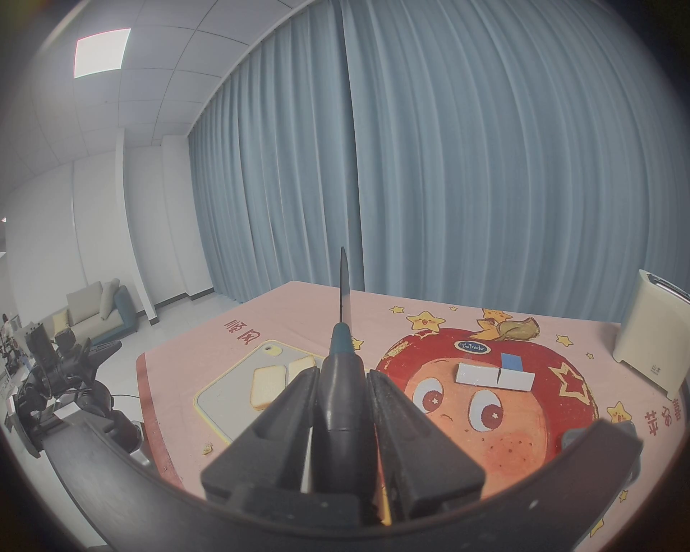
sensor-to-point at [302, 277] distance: 144.6cm
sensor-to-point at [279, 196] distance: 131.0cm
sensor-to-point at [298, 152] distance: 108.3cm
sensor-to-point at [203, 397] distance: 22.3cm
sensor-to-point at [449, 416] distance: 17.3cm
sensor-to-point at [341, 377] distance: 7.2cm
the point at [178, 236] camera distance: 234.5cm
